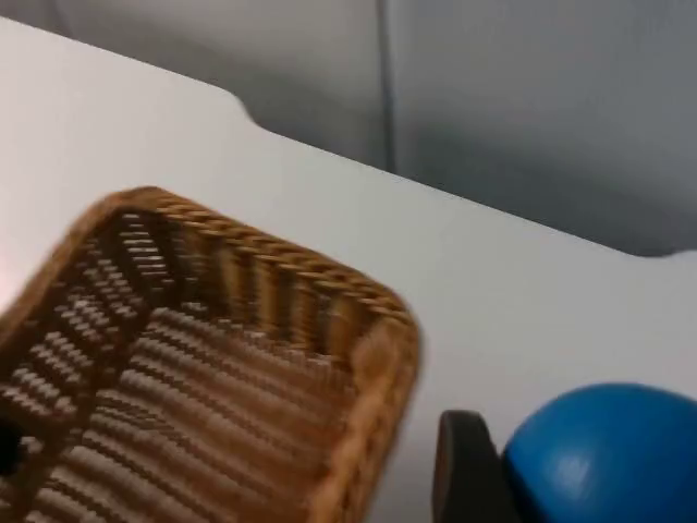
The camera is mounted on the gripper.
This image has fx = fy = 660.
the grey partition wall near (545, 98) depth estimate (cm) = 51
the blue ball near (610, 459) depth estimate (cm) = 10
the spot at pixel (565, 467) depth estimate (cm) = 10
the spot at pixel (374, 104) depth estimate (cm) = 61
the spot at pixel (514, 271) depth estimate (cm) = 51
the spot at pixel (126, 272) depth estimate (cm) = 44
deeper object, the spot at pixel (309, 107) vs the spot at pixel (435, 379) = spot at pixel (309, 107)
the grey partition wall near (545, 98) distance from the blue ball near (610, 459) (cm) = 46
